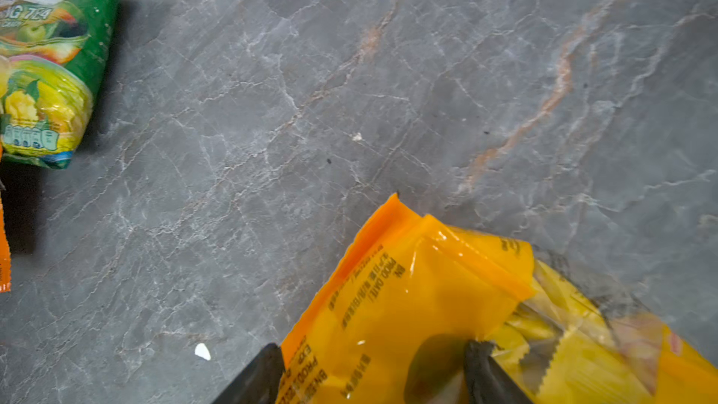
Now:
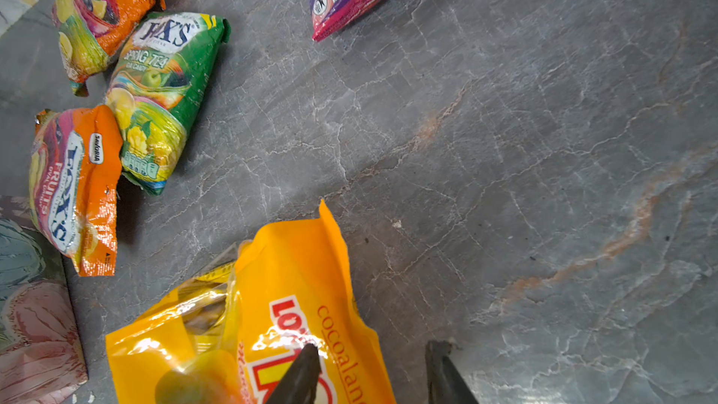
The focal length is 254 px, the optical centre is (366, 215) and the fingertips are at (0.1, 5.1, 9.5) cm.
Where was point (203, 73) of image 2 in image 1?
[103, 23]
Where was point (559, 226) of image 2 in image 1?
[502, 98]
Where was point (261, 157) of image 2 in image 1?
[194, 107]
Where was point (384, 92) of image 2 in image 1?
[320, 14]
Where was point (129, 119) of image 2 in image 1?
[4, 85]
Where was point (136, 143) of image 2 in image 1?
[20, 111]
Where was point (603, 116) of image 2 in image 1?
out of view
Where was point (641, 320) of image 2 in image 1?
[581, 158]
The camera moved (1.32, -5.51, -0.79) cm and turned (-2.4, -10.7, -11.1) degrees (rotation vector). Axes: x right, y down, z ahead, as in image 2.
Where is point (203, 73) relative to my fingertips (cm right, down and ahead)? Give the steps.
Match in image 1: (103, 23)
Lens distortion: small
Corrected for the turn = (103, 23) rotated by (2.4, 10.7, 11.1) degrees = (215, -4)
Parallax in y = -4 - 73 = -77 px
Pixels from centre = -4 - 215 = -219 px
Depth = (focal length × move down - pixels from centre × move ahead) / parallax = (254 × (-5.51) - (-219) × (-0.79)) / (-77) = (-1399.54 - 173.01) / (-77) = -1572.55 / (-77) = 20.4 cm
Right of the camera ≈ -13.2 cm
Down from the camera ≈ -10.7 cm
Offset = (right, down, depth) - fingertips = (-13.2, -10.7, 20.4) - (0.1, 5.1, 9.5) = (-13.3, -15.8, 10.9) cm
Is that point where the fingertips would close? no
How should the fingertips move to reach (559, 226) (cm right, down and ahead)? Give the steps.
Match in image 1: (502, 98)
Lens distortion: small, but non-square pixels can throw off triangulation
Estimated depth ≈ 13.4 cm
Right of the camera = (x - centre x) × depth / focal length = (559 - 366) × 13.4 / 254 = 10.2 cm
Down from the camera = (y - centre y) × depth / focal length = (226 - 215) × 13.4 / 254 = 0.6 cm
Offset = (right, down, depth) - fingertips = (10.2, 0.6, 13.4) - (0.1, 5.1, 9.5) = (10.1, -4.5, 3.9) cm
Is that point where the fingertips would close? no
